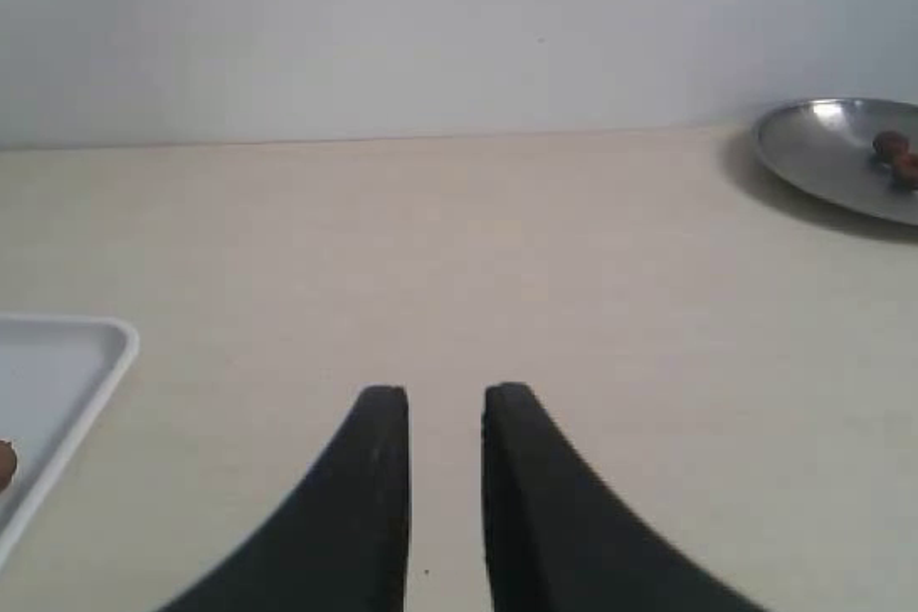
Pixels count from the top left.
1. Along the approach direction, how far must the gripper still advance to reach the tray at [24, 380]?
27.3 centimetres
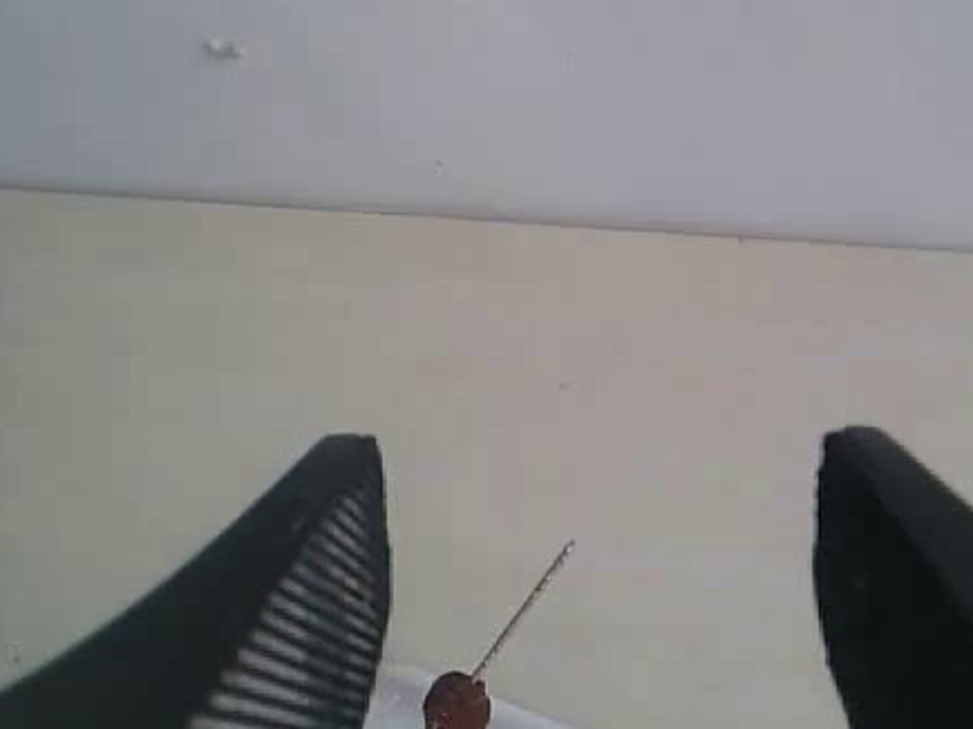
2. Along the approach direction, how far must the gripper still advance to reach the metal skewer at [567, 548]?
29.5 centimetres
